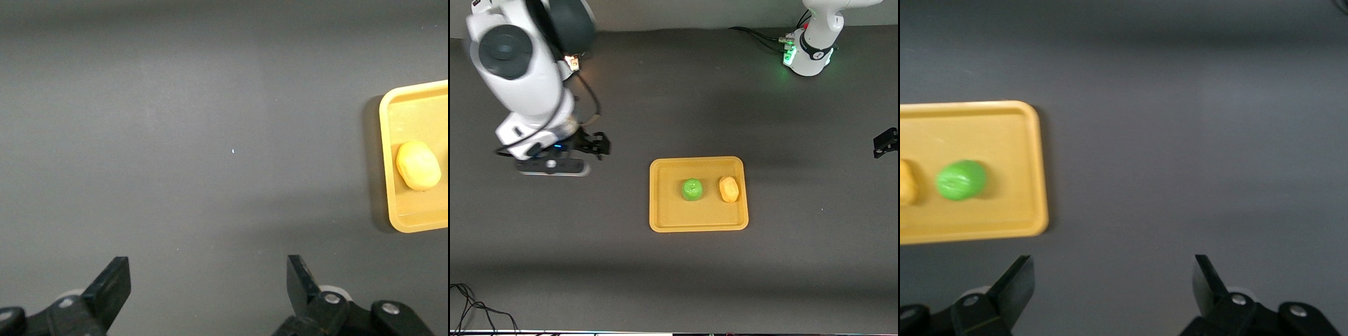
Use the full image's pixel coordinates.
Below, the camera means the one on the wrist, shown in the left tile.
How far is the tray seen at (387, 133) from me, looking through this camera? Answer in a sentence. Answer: It's roughly 48.2 centimeters from the lens.
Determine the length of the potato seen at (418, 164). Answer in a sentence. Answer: I'd say 8.5 centimeters.
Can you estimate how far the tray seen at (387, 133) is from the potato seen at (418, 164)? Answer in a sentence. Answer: I get 7.6 centimeters.
